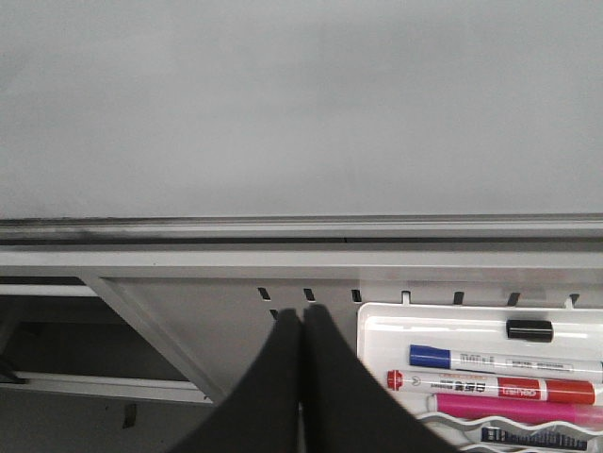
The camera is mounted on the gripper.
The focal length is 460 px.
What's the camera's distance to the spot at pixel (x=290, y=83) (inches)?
8.3in
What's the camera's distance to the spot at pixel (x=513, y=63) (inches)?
7.5in
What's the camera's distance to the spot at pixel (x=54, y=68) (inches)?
8.7in
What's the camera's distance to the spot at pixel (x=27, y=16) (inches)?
7.9in
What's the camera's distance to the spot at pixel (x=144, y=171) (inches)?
10.7in
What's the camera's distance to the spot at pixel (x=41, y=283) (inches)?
17.1in
